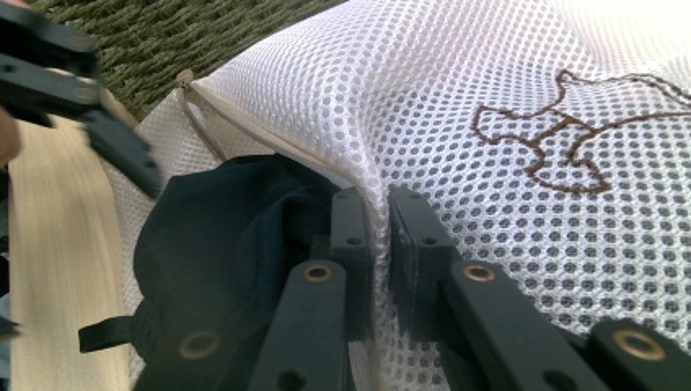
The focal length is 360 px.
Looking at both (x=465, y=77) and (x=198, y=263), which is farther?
(x=465, y=77)

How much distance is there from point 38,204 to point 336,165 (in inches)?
10.68

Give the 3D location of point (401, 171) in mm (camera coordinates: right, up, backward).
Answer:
(20, 8, -123)

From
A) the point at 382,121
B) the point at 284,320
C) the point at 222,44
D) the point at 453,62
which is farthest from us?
the point at 222,44

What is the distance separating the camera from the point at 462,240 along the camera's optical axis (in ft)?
0.320

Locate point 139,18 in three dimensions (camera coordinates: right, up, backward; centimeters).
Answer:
(-12.4, 10.7, -21.3)

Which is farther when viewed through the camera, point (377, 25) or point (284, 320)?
point (377, 25)

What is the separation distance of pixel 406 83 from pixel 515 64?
68mm

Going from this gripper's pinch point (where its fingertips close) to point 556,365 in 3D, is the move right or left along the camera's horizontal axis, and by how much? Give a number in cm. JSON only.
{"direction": "right", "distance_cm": 1.9}

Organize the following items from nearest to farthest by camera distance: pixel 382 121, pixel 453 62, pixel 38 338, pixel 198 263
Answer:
pixel 198 263
pixel 382 121
pixel 453 62
pixel 38 338

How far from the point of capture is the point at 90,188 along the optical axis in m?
0.255

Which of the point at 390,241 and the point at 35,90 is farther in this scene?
the point at 35,90

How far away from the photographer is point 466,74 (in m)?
0.162

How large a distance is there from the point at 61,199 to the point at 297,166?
0.231 metres

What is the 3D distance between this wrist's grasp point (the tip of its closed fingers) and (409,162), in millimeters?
29

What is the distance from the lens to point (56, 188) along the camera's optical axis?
26.5 centimetres

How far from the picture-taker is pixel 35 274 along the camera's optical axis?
0.220 metres

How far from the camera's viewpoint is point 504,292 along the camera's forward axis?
62 mm

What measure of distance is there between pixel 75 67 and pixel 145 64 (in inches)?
2.98

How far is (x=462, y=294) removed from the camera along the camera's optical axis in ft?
0.206

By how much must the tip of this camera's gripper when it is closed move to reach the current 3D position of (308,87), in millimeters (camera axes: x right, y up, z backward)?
(-21, 43, -6)

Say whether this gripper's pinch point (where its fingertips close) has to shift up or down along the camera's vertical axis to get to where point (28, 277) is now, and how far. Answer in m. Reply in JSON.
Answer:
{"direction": "down", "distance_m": 0.045}

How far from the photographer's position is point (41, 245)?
23.4 cm

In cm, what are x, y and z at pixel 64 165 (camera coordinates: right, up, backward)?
(-22.3, 2.4, -28.0)

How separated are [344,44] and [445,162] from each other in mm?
57

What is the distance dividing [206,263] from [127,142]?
0.080m

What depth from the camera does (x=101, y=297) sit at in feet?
0.648
